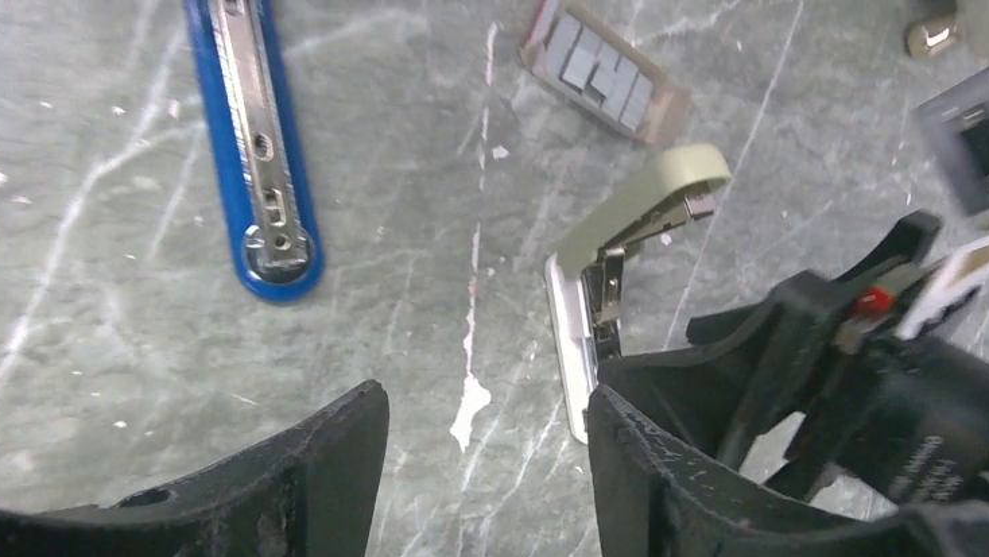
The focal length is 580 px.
If the end effector travels 3.8 inches straight along where it's pointed, does it stop short of the grey block at pixel (627,70)? Reply YES or NO. -> YES
The gripper needs to line up with the grey block at pixel (627,70); what side-to-side move does that take? No need to be exact. -> right 3 inches
